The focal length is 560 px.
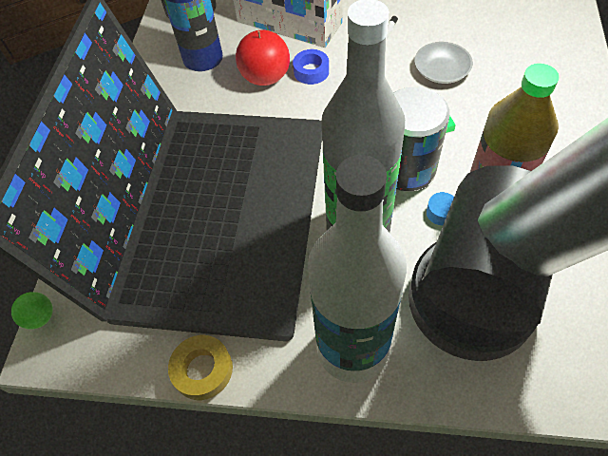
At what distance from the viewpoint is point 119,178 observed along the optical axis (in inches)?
24.96

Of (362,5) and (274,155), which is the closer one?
(362,5)

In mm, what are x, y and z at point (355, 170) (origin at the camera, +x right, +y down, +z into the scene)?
(31, -34, 330)

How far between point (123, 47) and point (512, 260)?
491 millimetres

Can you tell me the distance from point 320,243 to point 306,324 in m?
0.212

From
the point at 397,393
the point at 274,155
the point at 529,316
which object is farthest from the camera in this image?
the point at 274,155

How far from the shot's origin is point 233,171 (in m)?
0.701

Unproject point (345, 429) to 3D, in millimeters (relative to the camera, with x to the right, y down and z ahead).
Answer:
(91, 441, 1214)

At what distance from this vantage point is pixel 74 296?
559mm

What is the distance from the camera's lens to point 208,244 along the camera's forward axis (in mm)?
646

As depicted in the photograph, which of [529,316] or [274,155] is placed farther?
[274,155]

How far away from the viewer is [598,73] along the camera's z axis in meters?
0.769

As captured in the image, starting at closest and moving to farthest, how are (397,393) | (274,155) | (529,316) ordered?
(529,316) < (397,393) < (274,155)

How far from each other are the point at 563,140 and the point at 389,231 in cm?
27.1

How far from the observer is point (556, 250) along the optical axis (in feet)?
1.321

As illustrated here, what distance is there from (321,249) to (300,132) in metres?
0.352

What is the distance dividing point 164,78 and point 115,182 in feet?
0.815

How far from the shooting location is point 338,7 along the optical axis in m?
0.815

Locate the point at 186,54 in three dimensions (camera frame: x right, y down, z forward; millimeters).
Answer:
(-166, -246, 793)

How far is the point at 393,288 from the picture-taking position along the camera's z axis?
0.407 m

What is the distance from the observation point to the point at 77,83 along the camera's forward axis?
574 millimetres

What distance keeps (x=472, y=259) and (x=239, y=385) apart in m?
0.273
